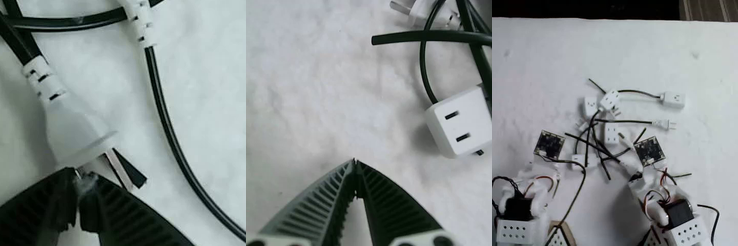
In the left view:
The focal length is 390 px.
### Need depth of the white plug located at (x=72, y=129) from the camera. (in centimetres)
12.4cm

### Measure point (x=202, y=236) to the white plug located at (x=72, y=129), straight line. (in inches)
2.3in

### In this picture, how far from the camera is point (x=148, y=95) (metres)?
0.140m

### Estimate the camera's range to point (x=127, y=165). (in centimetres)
13.5cm

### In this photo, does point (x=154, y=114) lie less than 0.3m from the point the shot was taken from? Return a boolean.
True

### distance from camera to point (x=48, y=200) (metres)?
0.109m

